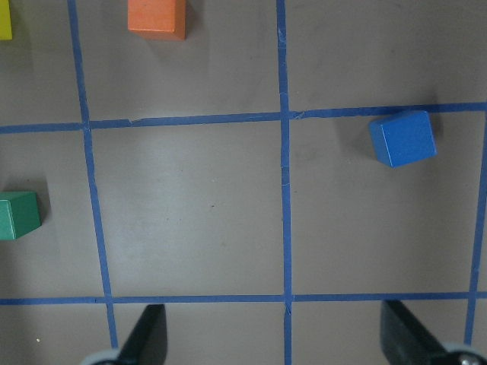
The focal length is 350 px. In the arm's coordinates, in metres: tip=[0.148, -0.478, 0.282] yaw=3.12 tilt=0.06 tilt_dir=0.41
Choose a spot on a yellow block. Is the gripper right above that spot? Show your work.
Yellow block: at (5, 26)
Where the gripper would land: (268, 196)
Error right in the image ≈ -0.303 m
Error up in the image ≈ 0.209 m
Image right, in the arm's axes = (cos(yaw), sin(yaw)) = (cos(3.12), sin(3.12)) = (-1.000, 0.022)
Image up, in the arm's axes = (-sin(yaw), cos(yaw)) = (-0.022, -1.000)
Move = error right × image right + error up × image up = -0.303 × (-1.000, 0.022) + 0.209 × (-0.022, -1.000) = (0.298, -0.216) m
Goal = tip + move = (0.148, -0.478) + (0.298, -0.216) = (0.446, -0.694) m
Length of the move = √(0.298² + (-0.216)²) = 0.368 m
Lined up (within 0.02 m)? 0.368 ≥ 0.02, so no
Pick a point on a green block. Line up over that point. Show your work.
Green block: at (19, 212)
Where the gripper would land: (268, 196)
Error right in the image ≈ -0.303 m
Error up in the image ≈ -0.011 m
Image right, in the arm's axes = (cos(yaw), sin(yaw)) = (cos(3.12), sin(3.12)) = (-1.000, 0.022)
Image up, in the arm's axes = (-sin(yaw), cos(yaw)) = (-0.022, -1.000)
Move = error right × image right + error up × image up = -0.303 × (-1.000, 0.022) + (-0.011) × (-0.022, -1.000) = (0.303, 0.004) m
Goal = tip + move = (0.148, -0.478) + (0.303, 0.004) = (0.451, -0.474) m
Length of the move = √(0.303² + 0.004²) = 0.303 m
Lined up before moving (within 0.02 m)? 0.303 ≥ 0.02, so no
